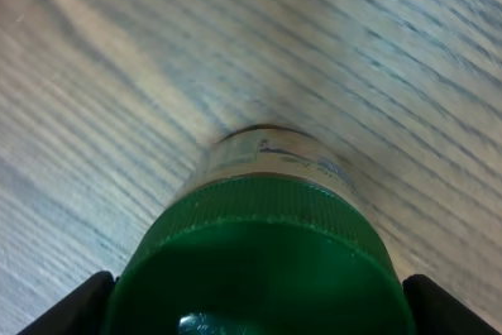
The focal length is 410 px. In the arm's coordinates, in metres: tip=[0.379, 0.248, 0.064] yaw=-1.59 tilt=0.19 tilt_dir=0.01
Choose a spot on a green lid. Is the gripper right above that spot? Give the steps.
Green lid: pixel (261, 253)
Going straight down, the gripper lands at: (272, 296)
Gap right in the image ≈ -0.002 m
Gap up in the image ≈ 0.019 m
Image right, in the arm's axes = (cos(yaw), sin(yaw)) = (cos(-1.59), sin(-1.59)) = (-0.019, -1.000)
Image up, in the arm's axes = (-sin(yaw), cos(yaw)) = (1.000, -0.019)
Move = gap right × image right + gap up × image up = -0.002 × (-0.019, -1.000) + 0.019 × (1.000, -0.019) = (0.019, 0.002) m
Target = tip + move = (0.379, 0.248) + (0.019, 0.002) = (0.398, 0.250) m
Distance to move = √(0.019² + 0.002²) = 0.019 m
Lined up (within 0.02 m)? 0.019 < 0.02, so yes
